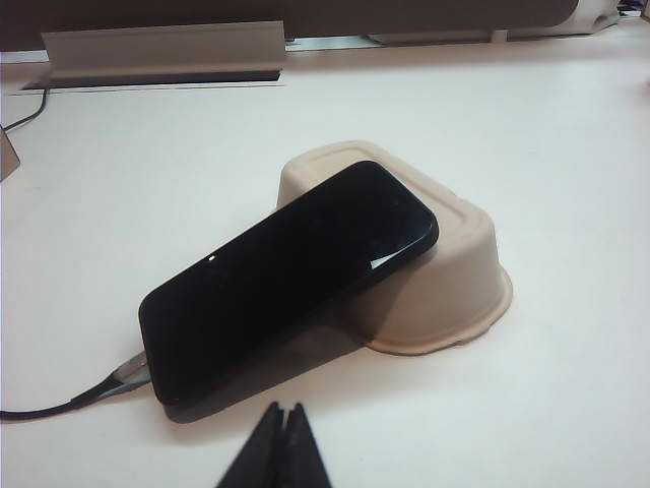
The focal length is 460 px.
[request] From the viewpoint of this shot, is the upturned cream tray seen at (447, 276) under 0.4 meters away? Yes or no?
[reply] yes
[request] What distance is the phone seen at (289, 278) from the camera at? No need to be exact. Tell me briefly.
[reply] The distance between the lens and the phone seen at (289, 278) is 0.24 meters.
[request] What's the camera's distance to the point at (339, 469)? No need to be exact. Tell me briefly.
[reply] The estimated depth of the point at (339, 469) from the camera is 0.20 meters.
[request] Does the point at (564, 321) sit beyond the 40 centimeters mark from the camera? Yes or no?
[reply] no
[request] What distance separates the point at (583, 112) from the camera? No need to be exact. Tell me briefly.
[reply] From the lens, the point at (583, 112) is about 0.49 meters away.
